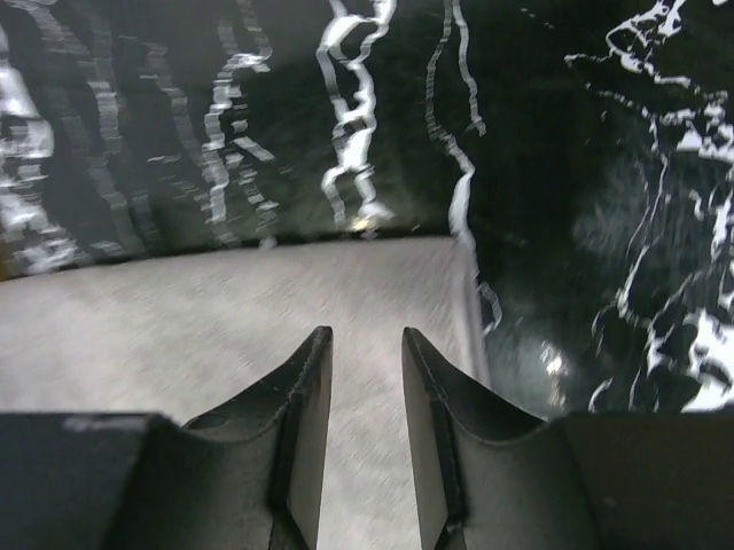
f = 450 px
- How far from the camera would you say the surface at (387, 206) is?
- 19.0 centimeters
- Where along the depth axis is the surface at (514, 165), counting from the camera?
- 16.9 centimeters
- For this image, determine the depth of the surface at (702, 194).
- 15.2 centimeters
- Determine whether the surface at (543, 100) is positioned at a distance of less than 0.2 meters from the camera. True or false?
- true
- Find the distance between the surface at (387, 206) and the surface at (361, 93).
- 4.6 centimeters
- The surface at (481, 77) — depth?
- 16.2 centimeters
